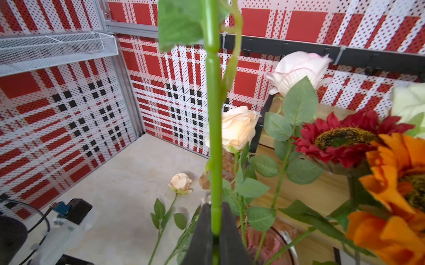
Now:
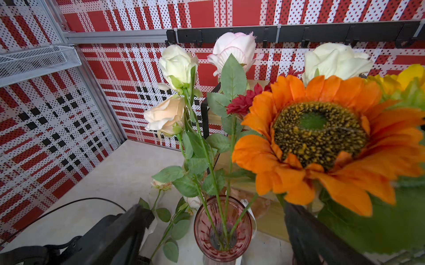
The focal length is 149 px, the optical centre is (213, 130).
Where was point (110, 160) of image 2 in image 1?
[128, 152]
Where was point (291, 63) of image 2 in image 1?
[343, 87]
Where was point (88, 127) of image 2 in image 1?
[112, 116]
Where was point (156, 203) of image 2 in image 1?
[173, 206]
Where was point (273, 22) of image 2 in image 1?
[332, 42]
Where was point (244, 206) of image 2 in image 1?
[284, 239]
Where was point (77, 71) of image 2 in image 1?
[110, 60]
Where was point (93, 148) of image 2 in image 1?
[113, 137]
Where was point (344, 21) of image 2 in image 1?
[419, 53]
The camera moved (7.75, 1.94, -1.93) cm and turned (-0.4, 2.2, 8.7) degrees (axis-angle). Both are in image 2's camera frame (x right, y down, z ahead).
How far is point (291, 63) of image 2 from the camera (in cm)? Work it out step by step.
Same point in image 1: (343, 87)
Lens distortion: small, but non-square pixels can throw off triangulation
Depth ~ 39.4 cm
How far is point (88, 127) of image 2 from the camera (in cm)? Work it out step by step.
Same point in image 1: (112, 116)
Lens distortion: small
Corrected for the turn = (112, 116) rotated by (0.4, -2.2, -8.7) degrees = (102, 131)
Parallax in x = 102 - 88 = 14 px
Pixels from centre = 102 - 213 = -111 px
Depth = (focal length * move right - pixels from centre * move ahead) / parallax = (149 * 7.75 - (-111) * (-1.93)) / 14 = (1154.75 - 214.23) / 14 = 940.52 / 14 = 67.2 cm
